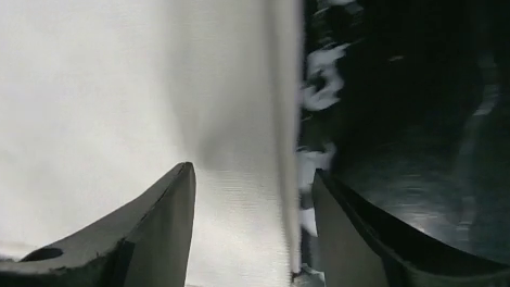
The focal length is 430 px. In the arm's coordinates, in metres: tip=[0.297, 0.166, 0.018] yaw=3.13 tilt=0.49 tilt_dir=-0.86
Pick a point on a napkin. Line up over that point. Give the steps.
Napkin: at (99, 33)
Going straight down, the gripper lands at: (258, 165)
Error right in the image ~ -0.059 m
Error up in the image ~ 0.045 m
Image right, in the arm's axes = (cos(yaw), sin(yaw)) = (cos(3.13), sin(3.13)) = (-1.000, 0.012)
Image up, in the arm's axes = (-sin(yaw), cos(yaw)) = (-0.012, -1.000)
Move = error right * image right + error up * image up = -0.059 * (-1.000, 0.012) + 0.045 * (-0.012, -1.000) = (0.058, -0.046) m
New position = tip + move = (0.297, 0.166) + (0.058, -0.046) = (0.355, 0.120) m
Length of the move = sqrt(0.058**2 + (-0.046)**2) = 0.074 m
Lined up already (within 0.02 m)? 0.074 >= 0.02, so no
